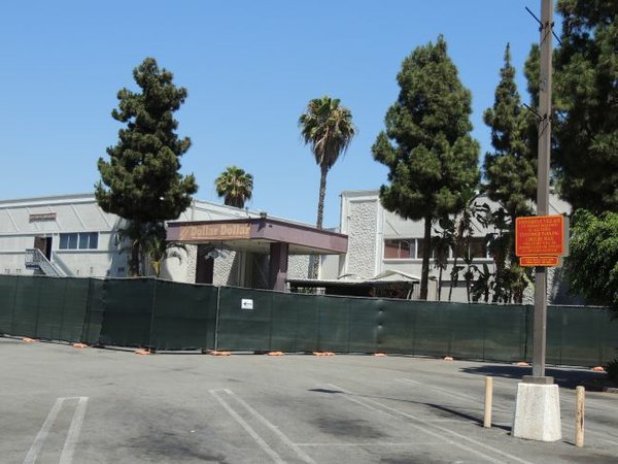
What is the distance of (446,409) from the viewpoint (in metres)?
12.7

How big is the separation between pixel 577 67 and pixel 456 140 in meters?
10.9

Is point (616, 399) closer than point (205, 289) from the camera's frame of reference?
Yes

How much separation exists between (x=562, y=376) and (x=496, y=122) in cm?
1468

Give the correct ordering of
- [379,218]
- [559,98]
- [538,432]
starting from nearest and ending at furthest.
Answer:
[538,432]
[559,98]
[379,218]

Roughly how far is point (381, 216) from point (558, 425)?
3049cm

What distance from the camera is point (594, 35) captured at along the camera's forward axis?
20250mm

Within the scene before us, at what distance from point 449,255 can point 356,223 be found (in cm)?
616

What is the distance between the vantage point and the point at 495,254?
31875 mm

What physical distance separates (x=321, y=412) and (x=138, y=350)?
10.9 metres

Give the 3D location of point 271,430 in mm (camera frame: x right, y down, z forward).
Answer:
(-524, 2761, 9633)

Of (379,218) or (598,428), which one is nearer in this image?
(598,428)

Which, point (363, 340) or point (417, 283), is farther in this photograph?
point (417, 283)

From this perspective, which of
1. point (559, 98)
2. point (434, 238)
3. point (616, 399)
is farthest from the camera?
point (434, 238)

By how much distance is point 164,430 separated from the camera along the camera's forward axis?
30.3ft

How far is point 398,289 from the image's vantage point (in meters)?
35.2

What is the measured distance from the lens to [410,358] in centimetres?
2623

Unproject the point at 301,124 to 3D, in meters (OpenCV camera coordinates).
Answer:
(-0.50, -7.00, 45.00)

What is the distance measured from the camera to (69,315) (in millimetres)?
22984

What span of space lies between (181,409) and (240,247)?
27.7m

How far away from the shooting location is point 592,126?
1992 centimetres

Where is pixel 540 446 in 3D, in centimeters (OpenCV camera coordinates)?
(317, 294, 948)

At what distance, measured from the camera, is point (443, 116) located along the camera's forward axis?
1200 inches
